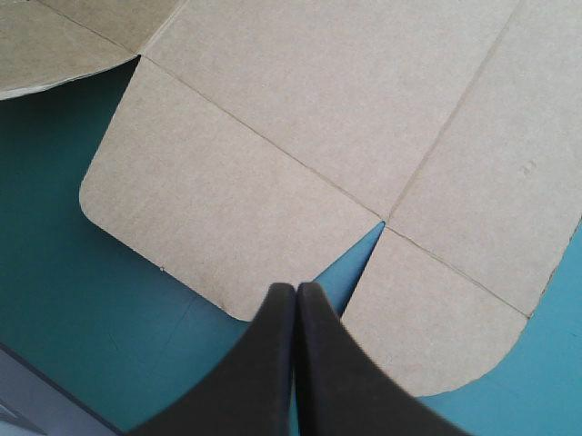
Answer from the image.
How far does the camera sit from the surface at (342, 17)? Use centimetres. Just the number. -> 28.6
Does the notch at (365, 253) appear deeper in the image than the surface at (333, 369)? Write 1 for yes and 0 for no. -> 1
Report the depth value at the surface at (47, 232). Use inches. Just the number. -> 10.3
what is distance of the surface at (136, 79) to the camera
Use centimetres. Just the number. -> 26.4
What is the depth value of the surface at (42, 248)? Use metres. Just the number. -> 0.259
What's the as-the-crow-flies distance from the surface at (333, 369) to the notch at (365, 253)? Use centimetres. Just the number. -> 18.0
